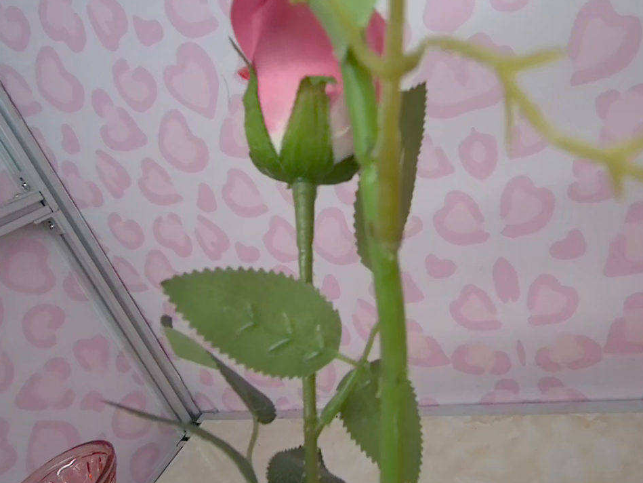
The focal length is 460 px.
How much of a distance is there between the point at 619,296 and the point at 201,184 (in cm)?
52.0

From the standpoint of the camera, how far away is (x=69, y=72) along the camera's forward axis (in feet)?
2.098

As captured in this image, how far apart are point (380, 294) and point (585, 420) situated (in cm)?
52.1

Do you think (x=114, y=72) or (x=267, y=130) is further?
(x=114, y=72)

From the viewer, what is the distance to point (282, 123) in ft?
0.426

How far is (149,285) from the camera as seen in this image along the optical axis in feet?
2.480

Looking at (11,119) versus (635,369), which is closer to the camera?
(635,369)

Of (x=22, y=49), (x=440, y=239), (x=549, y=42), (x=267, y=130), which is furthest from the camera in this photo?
(x=22, y=49)

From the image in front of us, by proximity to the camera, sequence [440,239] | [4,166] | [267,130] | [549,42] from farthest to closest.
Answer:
[4,166], [440,239], [549,42], [267,130]

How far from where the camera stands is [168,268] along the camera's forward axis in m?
0.722

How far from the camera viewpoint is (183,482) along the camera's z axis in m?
0.673

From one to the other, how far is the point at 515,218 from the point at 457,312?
13.6 cm

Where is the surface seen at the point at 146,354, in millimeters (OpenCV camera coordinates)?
(-281, 178, 796)

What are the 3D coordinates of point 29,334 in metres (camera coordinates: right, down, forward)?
(-0.392, 0.123, 0.691)

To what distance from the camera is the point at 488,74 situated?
425mm

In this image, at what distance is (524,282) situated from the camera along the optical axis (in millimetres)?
486

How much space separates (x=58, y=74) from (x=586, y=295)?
689mm

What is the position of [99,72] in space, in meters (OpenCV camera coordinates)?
(-0.263, -0.190, 0.621)

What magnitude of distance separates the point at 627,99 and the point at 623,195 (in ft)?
0.277

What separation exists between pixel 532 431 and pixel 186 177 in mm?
523

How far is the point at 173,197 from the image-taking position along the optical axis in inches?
25.91

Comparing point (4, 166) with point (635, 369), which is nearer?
point (635, 369)

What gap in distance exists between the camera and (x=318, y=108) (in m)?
0.127
